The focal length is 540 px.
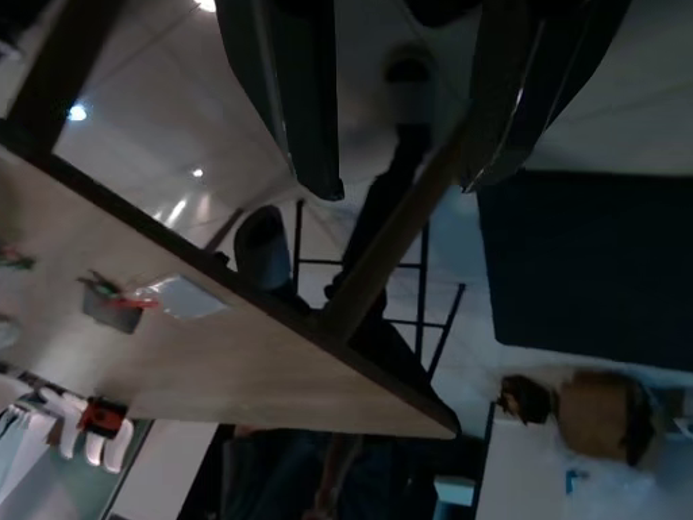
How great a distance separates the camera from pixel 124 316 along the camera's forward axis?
645mm

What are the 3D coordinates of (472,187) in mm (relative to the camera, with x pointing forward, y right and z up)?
(108, 25, 15)

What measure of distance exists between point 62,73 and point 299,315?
313 millimetres

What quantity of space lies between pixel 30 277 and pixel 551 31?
0.69m

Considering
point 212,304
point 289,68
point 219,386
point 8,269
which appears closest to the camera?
point 289,68

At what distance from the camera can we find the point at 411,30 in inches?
40.08

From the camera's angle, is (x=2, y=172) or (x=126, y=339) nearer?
(x=2, y=172)

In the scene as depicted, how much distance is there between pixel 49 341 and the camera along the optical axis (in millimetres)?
915

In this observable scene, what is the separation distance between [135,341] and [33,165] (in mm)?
382

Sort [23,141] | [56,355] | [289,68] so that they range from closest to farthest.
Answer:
[289,68], [23,141], [56,355]

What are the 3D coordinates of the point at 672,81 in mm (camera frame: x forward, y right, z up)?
(907, 556, 304)

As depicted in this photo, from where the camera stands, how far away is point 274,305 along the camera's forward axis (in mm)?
505

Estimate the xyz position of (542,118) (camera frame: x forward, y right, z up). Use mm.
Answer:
(77, 28, 21)

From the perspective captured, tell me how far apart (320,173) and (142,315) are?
0.58m

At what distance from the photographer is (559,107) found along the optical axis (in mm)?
77

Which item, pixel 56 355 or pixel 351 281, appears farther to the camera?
pixel 56 355

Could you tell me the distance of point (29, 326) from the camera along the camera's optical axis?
0.86m

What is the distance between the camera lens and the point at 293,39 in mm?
66

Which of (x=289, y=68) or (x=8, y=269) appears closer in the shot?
(x=289, y=68)

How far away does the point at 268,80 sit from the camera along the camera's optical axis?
0.07 meters

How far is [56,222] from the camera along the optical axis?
0.47 meters

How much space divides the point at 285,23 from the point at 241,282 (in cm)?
43.5

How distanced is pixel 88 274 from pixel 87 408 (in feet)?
2.70
